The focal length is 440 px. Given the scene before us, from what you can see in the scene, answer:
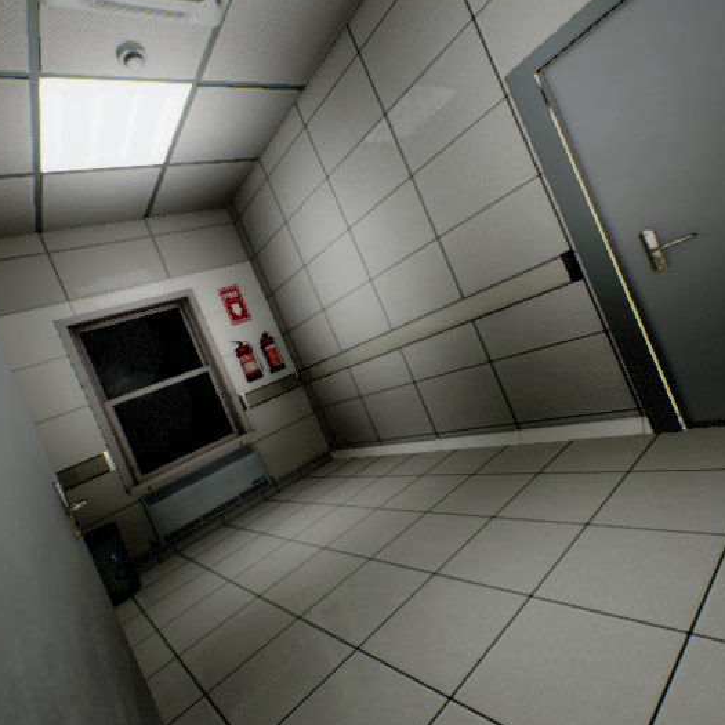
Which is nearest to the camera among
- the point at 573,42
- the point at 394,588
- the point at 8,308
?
the point at 394,588

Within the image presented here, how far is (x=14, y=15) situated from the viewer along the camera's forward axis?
2.09 metres

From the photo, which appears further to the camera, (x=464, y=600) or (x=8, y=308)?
(x=8, y=308)

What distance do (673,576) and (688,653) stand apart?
1.09ft

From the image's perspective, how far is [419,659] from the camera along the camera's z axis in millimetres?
1589

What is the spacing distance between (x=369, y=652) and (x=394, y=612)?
0.22 meters

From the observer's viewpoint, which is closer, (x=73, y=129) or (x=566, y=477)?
(x=566, y=477)

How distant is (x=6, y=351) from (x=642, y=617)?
464 centimetres

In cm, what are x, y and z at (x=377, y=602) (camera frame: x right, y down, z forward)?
(6, 110, 203)

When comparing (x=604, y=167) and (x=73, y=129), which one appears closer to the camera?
(x=604, y=167)

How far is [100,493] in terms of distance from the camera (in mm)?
3847

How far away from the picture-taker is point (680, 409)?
251cm

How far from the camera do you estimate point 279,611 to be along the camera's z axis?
2293mm

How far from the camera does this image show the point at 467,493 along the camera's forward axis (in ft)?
9.25

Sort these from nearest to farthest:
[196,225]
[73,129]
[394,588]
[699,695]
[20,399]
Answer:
[699,695] < [20,399] < [394,588] < [73,129] < [196,225]

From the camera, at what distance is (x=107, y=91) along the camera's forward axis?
279 cm

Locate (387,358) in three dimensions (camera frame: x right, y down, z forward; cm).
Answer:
(22, -4, 408)

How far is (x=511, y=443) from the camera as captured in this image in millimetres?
3373

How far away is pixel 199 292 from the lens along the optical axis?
4.82 meters

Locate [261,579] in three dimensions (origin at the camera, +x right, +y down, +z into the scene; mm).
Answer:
(-647, 1376, 2767)

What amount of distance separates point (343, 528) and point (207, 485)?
186 centimetres

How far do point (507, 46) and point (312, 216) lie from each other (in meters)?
2.12

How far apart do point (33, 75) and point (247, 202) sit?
2.51 meters
